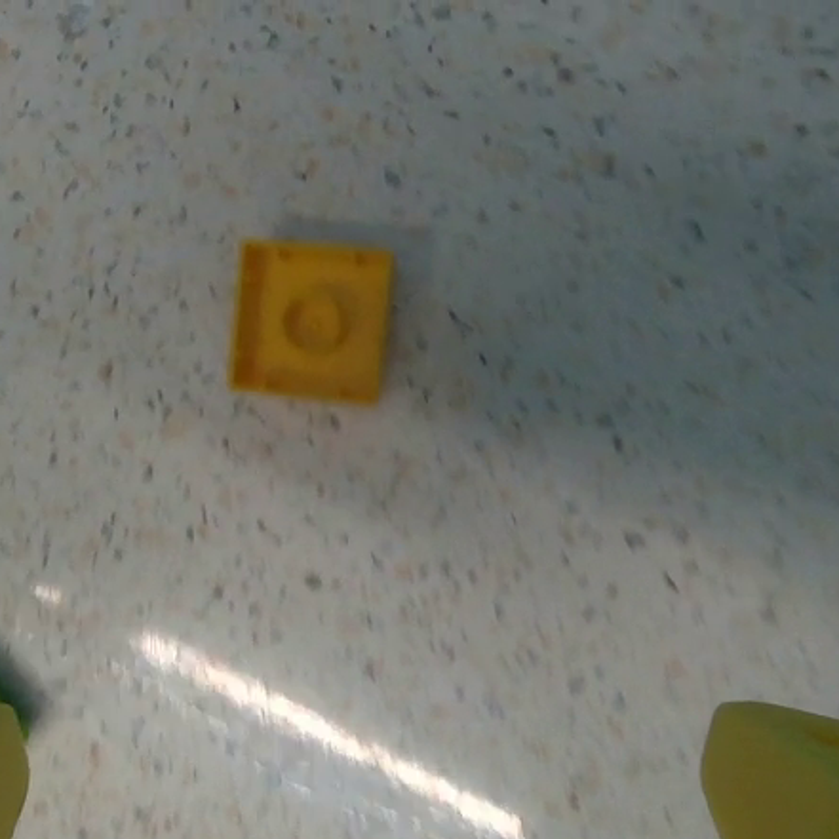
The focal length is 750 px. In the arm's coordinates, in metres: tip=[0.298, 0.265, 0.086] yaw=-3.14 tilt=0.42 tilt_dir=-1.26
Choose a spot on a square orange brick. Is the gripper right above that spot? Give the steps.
Square orange brick: at (311, 318)
Where the gripper would land: (406, 598)
Gap right in the image ≈ -0.018 m
Gap up in the image ≈ 0.062 m
Image right, in the arm's axes = (cos(yaw), sin(yaw)) = (cos(-3.14), sin(-3.14)) = (-1.000, -0.002)
Image up, in the arm's axes = (-sin(yaw), cos(yaw)) = (0.002, -1.000)
Move = gap right × image right + gap up × image up = -0.018 × (-1.000, -0.002) + 0.062 × (0.002, -1.000) = (0.018, -0.062) m
Goal = tip + move = (0.298, 0.265) + (0.018, -0.062) = (0.316, 0.203) m
Length of the move = √(0.018² + (-0.062)²) = 0.065 m
Lined up (within 0.02 m)? 0.065 ≥ 0.02, so no
